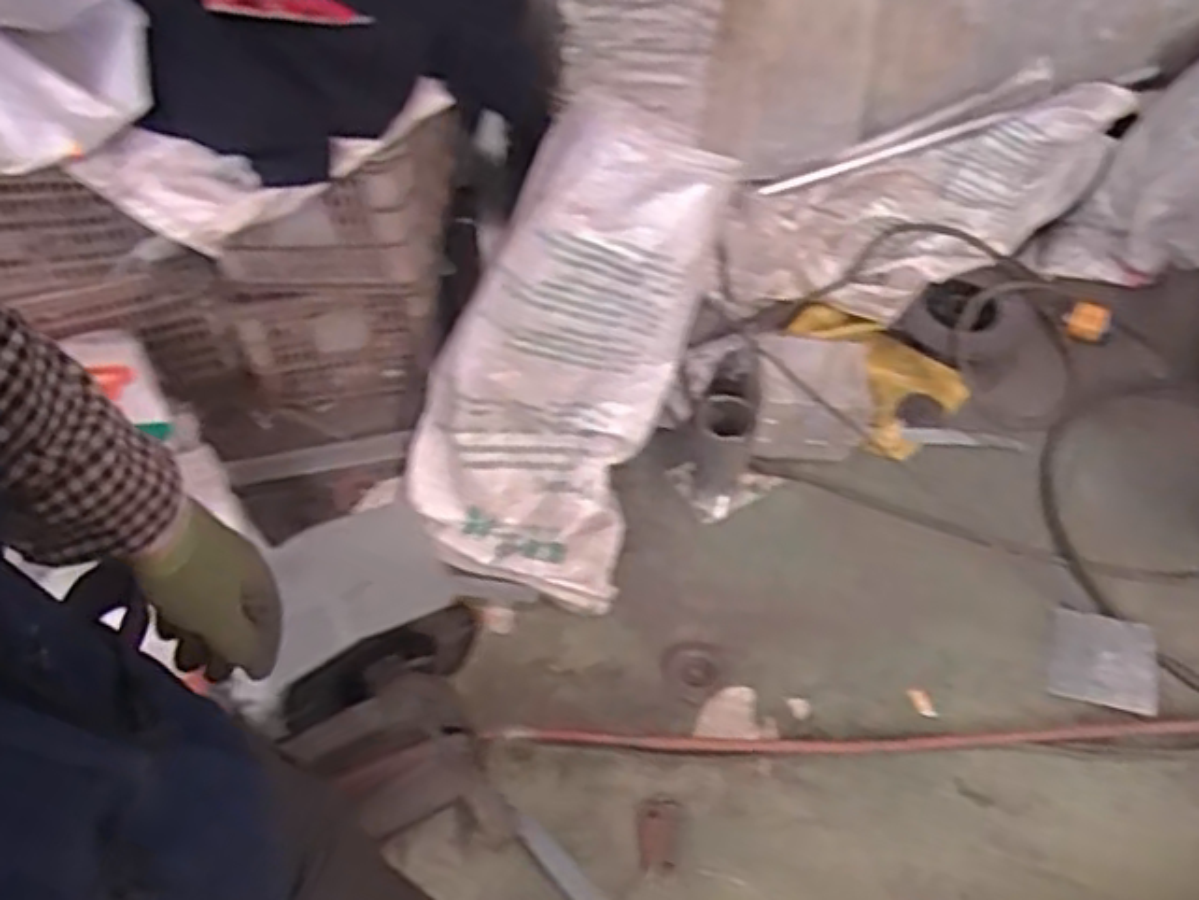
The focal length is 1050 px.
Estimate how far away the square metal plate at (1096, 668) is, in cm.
159.9
